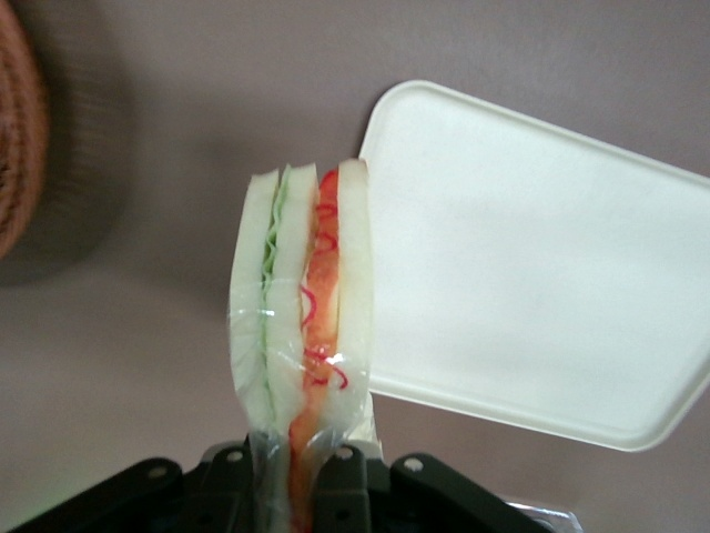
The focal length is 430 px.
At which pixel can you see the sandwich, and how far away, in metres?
(300, 300), 0.126 metres

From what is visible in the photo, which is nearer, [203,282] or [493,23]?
[493,23]

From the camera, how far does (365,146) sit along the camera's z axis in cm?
32.8

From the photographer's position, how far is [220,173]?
33.8cm

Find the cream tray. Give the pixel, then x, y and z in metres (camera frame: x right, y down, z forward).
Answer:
(533,289), at (0.156, 0.015, 0.383)

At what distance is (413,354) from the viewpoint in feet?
1.335

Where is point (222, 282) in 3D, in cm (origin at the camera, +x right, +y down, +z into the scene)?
(-11.9, 0.9, 37.6)

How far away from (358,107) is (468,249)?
0.147 meters

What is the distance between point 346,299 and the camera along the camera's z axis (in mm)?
127

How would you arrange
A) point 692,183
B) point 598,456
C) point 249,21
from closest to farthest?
point 249,21 < point 692,183 < point 598,456

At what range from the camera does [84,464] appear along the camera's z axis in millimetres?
458

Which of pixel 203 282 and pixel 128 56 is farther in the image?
pixel 203 282

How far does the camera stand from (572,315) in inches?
15.55

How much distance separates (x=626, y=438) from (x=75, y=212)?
0.575m

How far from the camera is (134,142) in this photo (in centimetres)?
32.7

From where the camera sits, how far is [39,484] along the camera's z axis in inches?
18.43

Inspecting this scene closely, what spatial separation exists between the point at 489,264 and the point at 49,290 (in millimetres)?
385

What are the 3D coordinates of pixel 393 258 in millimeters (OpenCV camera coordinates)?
(30, -12, 366)

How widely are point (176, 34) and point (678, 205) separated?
0.412m
